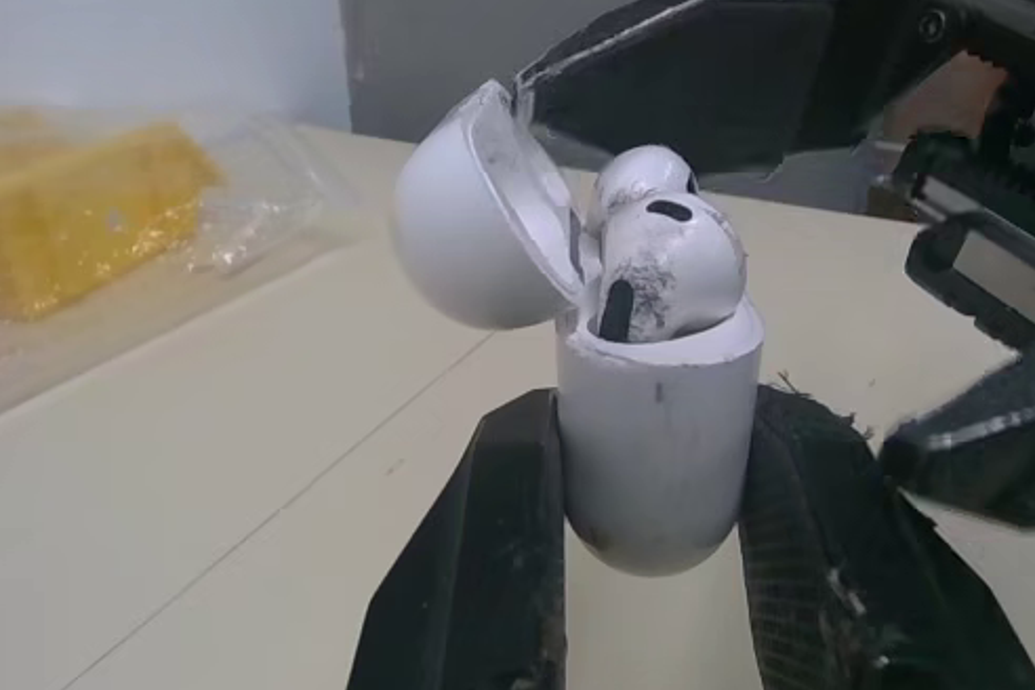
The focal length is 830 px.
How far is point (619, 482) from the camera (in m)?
0.078
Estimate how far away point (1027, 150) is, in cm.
12.1
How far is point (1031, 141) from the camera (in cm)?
12.0
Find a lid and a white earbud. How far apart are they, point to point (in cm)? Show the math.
Lid: pixel (489, 236), depth ≈ 7.2 cm
White earbud: pixel (672, 255), depth ≈ 7.5 cm
Difference across the image ≈ 1.6 cm
Depth difference = 7.5 - 7.2 = 0.3 cm
Straight-line distance = √(difference across the image² + depth difference²) = √(1.6² + 0.3²) = 1.6 cm
